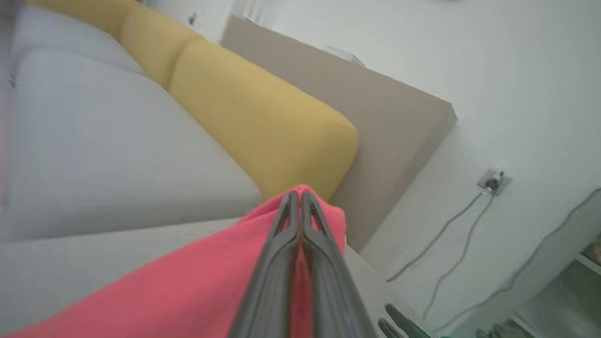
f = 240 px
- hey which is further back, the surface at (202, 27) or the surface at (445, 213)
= surface at (202, 27)
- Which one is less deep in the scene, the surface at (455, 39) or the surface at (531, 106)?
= surface at (531, 106)
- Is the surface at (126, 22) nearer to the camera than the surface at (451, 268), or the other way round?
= surface at (451, 268)
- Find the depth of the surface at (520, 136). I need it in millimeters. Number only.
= 911
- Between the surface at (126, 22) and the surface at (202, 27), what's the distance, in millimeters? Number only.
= 740
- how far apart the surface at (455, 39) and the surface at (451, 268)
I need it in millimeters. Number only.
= 1015
